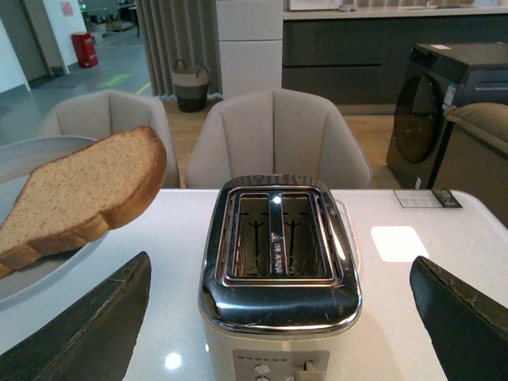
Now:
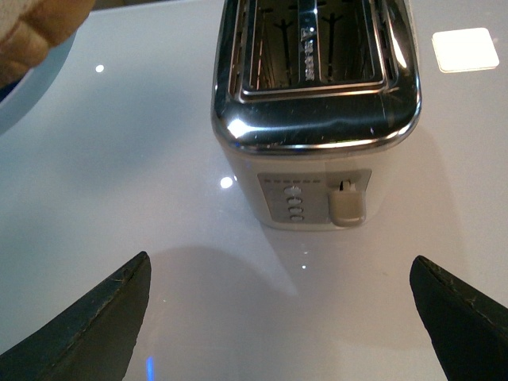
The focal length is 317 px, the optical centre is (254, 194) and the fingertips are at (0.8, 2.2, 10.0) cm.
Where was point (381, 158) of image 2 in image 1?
[336, 341]
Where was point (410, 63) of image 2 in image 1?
[351, 267]
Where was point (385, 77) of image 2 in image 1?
[334, 275]
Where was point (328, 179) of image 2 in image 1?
[293, 359]
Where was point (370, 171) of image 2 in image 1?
[328, 353]
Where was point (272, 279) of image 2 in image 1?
out of view
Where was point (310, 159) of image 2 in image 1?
[279, 339]
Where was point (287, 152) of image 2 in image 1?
[259, 331]
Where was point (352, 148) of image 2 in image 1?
[313, 330]
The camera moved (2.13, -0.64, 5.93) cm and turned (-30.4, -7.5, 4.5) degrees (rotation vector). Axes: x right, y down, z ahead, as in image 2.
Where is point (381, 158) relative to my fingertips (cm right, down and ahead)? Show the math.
Match in image 1: (336, 341)
Lens distortion: small
With the camera's turn undone = (336, 341) rotated by (30.4, 7.5, -4.5) degrees = (378, 157)
Shift in x = 378 - 381 = -3 px, too small to triangulate
Depth by eye ≈ 20.9 cm
Right of the camera = (x - centre x) · depth / focal length = (381 - 254) · 20.9 / 317 = 8.4 cm
Down from the camera = (y - centre y) · depth / focal length = (158 - 194) · 20.9 / 317 = -2.4 cm
From the fingertips = (right, down, depth) - fingertips = (8.4, -2.4, 20.9) - (0.8, 2.2, 10.0) = (7.6, -4.6, 10.9) cm
Would closing now pinch that exact spot? no
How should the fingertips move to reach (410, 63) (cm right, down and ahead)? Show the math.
Match in image 1: (351, 267)
Lens distortion: small, but the point shifts too little to triangulate reliably
Depth by eye ≈ 21.9 cm
Right of the camera = (x - centre x) · depth / focal length = (410 - 254) · 21.9 / 317 = 10.8 cm
Down from the camera = (y - centre y) · depth / focal length = (63 - 194) · 21.9 / 317 = -9.1 cm
From the fingertips = (right, down, depth) - fingertips = (10.8, -9.1, 21.9) - (0.8, 2.2, 10.0) = (10.0, -11.3, 11.9) cm
Would closing now pinch that exact spot? no
